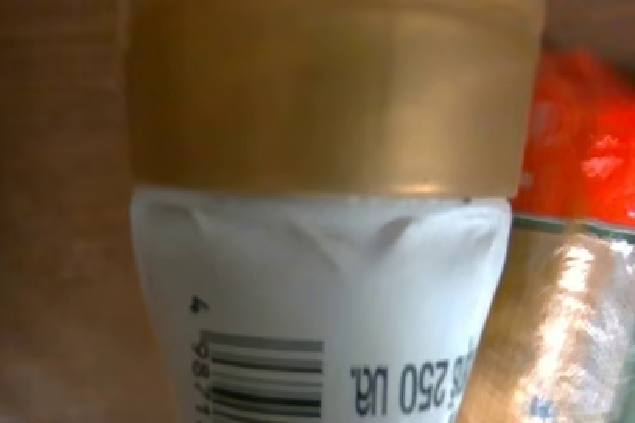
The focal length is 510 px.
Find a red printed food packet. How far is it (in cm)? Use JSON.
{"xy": [612, 136], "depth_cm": 18.4}
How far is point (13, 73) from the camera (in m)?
0.186
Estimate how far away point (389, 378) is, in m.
0.060
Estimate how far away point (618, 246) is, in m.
0.196
